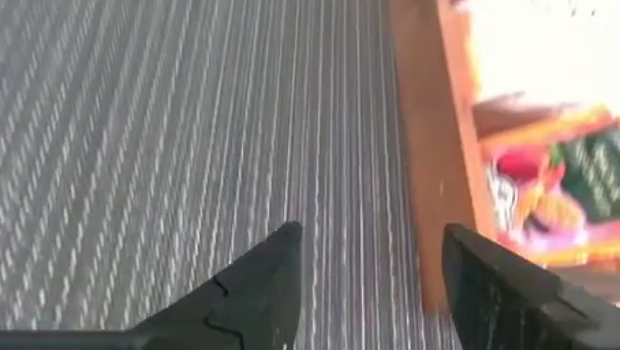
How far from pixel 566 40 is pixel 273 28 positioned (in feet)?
0.464

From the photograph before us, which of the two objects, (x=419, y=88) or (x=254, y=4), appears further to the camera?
(x=254, y=4)

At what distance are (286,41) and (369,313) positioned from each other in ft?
0.474

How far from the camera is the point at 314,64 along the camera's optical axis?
23.6 cm

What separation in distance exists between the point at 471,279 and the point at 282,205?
11.8cm

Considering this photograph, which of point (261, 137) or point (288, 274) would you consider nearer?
point (288, 274)

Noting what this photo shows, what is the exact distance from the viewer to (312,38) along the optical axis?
0.244m

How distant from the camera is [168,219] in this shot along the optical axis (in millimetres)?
180

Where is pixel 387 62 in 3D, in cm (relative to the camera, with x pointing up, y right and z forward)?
(6.3, 4.4, 24.9)

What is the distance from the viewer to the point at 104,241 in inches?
6.72

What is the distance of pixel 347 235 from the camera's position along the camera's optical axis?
197 mm

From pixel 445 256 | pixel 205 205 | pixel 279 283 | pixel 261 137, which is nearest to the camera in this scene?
pixel 279 283

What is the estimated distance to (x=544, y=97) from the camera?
187 mm

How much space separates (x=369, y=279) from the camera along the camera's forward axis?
19.0 centimetres

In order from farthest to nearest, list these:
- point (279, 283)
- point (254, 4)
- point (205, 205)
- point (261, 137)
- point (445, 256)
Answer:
point (254, 4) → point (261, 137) → point (205, 205) → point (445, 256) → point (279, 283)

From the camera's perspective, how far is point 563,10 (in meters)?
0.187

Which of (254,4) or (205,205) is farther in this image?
(254,4)

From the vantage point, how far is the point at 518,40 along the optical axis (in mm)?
192

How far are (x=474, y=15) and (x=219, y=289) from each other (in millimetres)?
189

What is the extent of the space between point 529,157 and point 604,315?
141mm

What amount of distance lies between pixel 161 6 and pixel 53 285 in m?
0.142

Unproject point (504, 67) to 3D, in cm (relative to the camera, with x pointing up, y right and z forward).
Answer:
(4.7, 8.6, 19.1)

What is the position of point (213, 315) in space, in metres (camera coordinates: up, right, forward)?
(-0.020, -0.014, 0.063)
